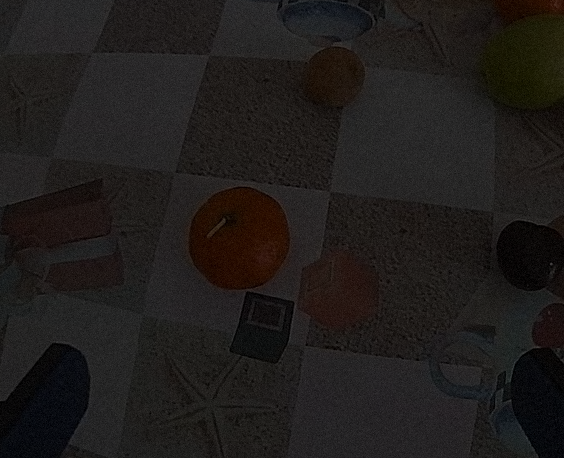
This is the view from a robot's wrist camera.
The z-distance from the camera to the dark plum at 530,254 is 16.4 cm.
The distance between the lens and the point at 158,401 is 18.6 cm.
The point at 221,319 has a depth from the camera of 19.1 cm.
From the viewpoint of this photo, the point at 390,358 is 17.8 cm away.
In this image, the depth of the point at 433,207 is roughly 19.3 cm.
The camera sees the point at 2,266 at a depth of 21.1 cm.
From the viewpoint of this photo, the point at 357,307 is 18.5 cm away.
